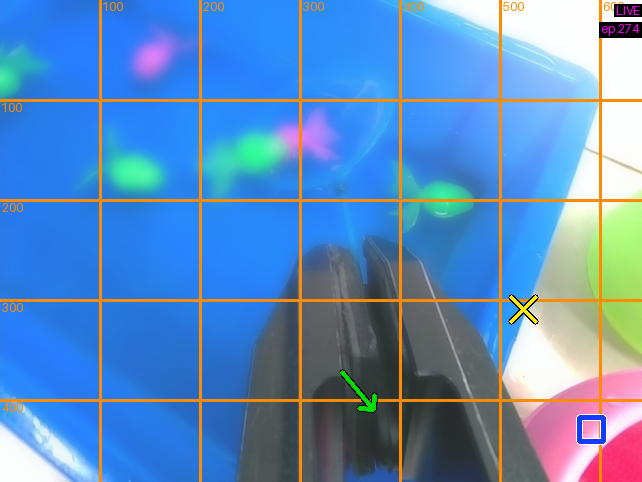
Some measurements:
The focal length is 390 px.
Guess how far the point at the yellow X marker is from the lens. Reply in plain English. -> The depth of the point at the yellow X marker is 11.2 centimeters.
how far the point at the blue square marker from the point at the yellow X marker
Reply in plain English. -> The 3D distance between the point at the blue square marker and the point at the yellow X marker comes to 3.4 centimeters.
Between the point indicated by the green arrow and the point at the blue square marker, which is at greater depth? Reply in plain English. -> Of the point indicated by the green arrow and the point at the blue square marker, the more remote from the camera is the point at the blue square marker.
